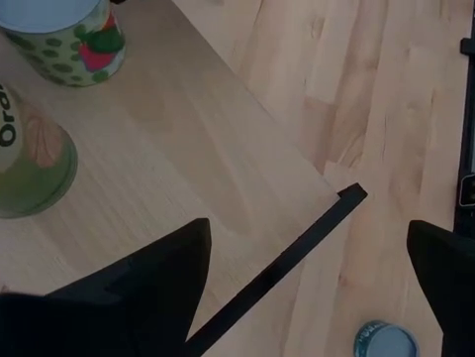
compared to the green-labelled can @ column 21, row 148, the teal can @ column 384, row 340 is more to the right in this shot.
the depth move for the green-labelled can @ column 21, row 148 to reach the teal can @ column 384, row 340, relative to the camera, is farther
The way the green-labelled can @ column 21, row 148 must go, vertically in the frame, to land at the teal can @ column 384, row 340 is down.
